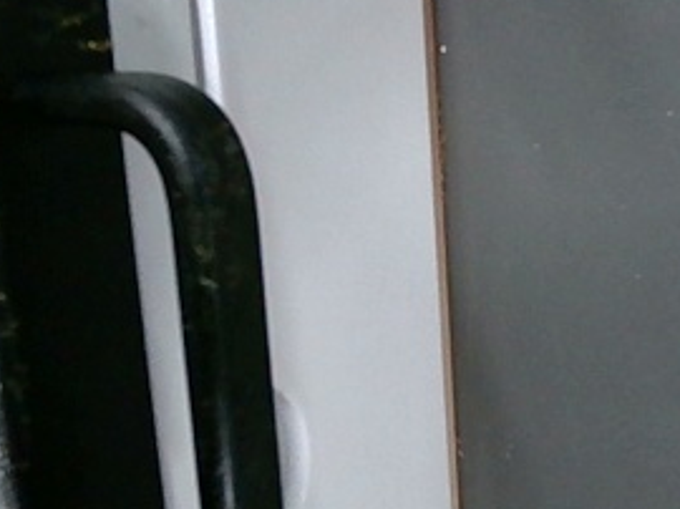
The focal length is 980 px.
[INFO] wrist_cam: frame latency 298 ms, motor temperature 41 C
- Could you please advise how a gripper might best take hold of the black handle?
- Close around its straight section.
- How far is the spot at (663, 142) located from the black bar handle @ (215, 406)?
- 0.170 metres
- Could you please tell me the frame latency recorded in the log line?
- 298 ms
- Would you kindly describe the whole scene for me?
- This is a close, slightly blurry view with a glossy black handle on the left in front of a pale panel. A thin brown edge separates the pale panel from a dark grey surface on the right, which has a few tiny light specks.
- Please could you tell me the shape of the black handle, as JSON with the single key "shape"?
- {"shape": "bar with a rounded bend"}
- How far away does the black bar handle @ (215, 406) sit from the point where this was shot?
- 0.146 metres
